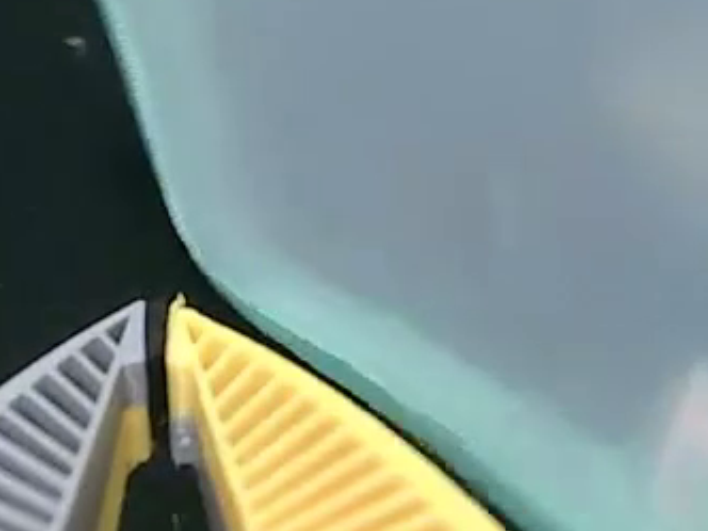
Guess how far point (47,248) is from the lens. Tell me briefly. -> From the viewpoint of this photo, point (47,248) is 23.5cm away.
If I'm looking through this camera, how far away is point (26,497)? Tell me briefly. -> The picture puts point (26,497) at a depth of 8.7cm.
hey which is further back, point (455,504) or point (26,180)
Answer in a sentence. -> Of point (455,504) and point (26,180), the one sitting further away is point (26,180).
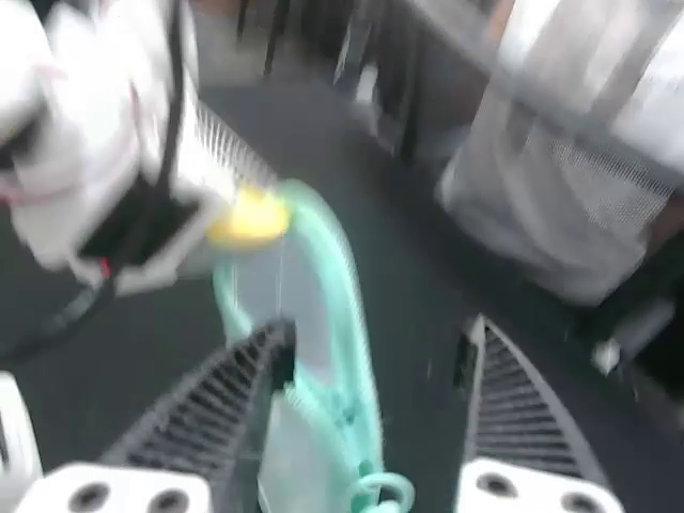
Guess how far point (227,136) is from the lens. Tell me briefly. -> From the viewpoint of this photo, point (227,136) is 59.2cm away.
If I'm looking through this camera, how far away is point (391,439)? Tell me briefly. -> The picture puts point (391,439) at a depth of 37.2cm.
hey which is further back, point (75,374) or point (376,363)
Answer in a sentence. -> Of point (75,374) and point (376,363), the one sitting further away is point (376,363).
